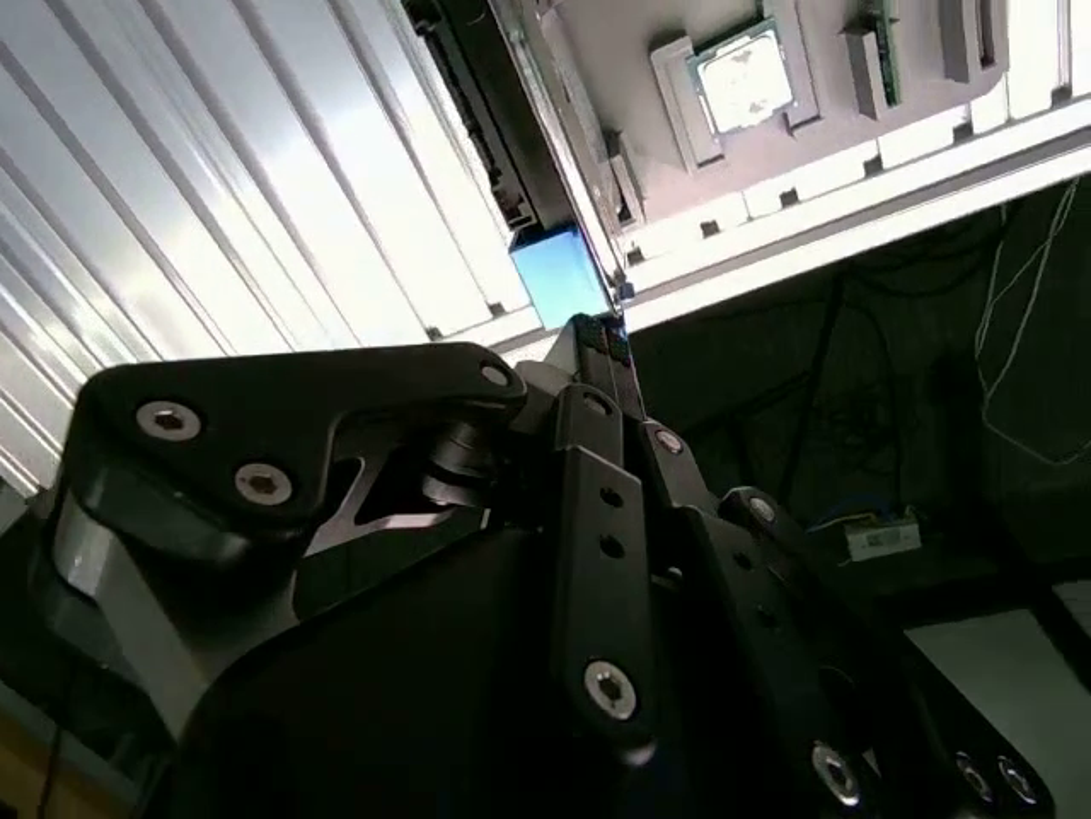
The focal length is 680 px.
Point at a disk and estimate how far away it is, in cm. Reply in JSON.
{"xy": [561, 275], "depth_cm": 18.8}
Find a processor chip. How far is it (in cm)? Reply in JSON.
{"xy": [745, 77], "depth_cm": 28.1}
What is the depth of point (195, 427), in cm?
7.4
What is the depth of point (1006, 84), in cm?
29.4
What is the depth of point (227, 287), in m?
0.373
